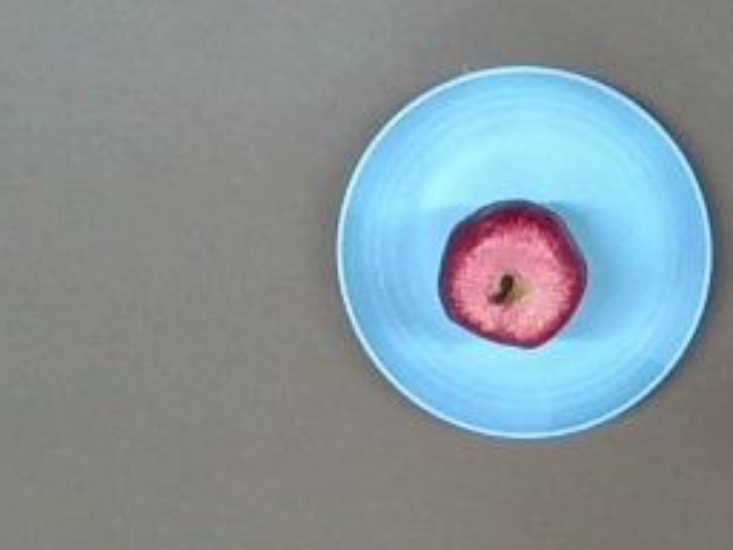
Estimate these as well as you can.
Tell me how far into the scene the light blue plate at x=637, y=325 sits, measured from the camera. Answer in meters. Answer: ~0.59 m
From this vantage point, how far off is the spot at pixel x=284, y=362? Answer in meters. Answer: ~0.65 m
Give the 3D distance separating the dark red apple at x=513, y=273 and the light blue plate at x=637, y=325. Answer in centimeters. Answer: ~10 cm
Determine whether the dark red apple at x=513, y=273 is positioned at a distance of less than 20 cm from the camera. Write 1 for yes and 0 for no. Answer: 0
